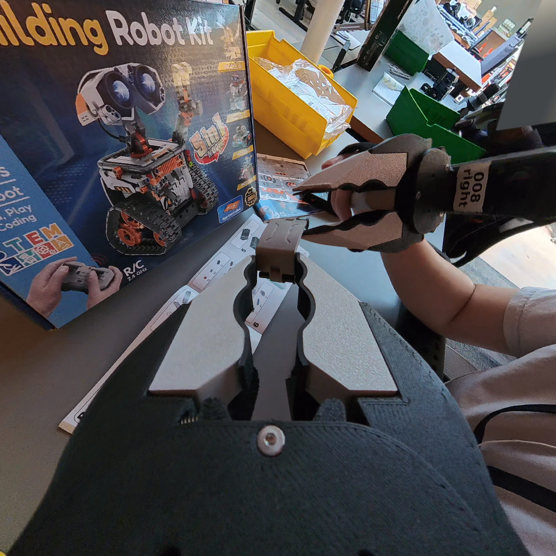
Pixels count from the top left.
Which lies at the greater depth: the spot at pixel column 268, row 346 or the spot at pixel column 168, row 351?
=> the spot at pixel column 268, row 346
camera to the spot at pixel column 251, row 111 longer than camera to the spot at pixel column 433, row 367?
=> no
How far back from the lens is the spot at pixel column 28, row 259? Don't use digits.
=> one hundred eighty-seven millimetres
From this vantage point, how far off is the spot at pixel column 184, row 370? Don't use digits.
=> sixty-nine millimetres
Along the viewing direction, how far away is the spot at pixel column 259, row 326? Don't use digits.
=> three hundred twenty-six millimetres
